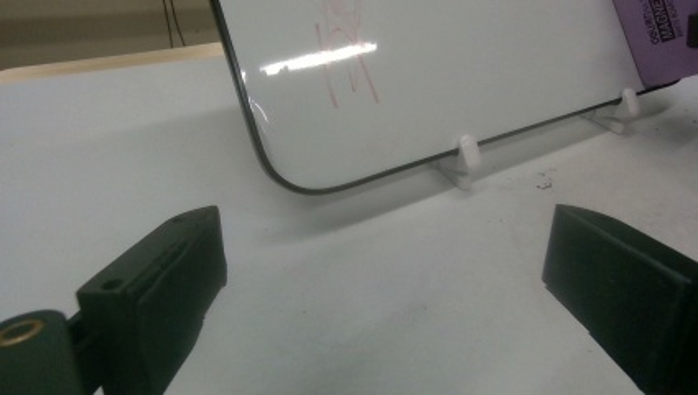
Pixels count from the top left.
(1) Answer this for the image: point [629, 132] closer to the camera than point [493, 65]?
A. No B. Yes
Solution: A.
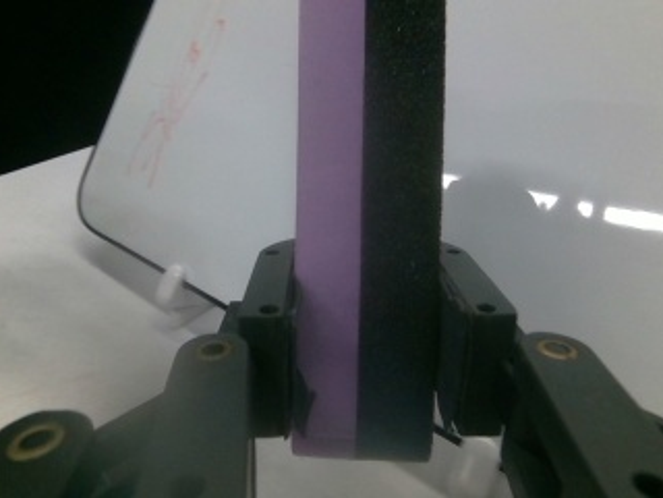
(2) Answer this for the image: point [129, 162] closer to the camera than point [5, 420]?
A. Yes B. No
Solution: B.
